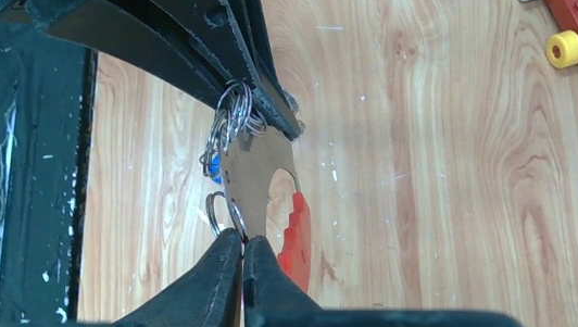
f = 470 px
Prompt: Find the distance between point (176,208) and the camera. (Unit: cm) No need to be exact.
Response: 38 cm

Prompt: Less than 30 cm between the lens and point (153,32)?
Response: Yes

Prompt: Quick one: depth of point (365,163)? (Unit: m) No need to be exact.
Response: 0.38 m

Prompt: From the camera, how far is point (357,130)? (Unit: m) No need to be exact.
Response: 0.39 m

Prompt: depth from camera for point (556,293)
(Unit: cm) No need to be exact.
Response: 35 cm

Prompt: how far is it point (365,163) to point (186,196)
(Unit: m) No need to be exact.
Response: 0.15 m

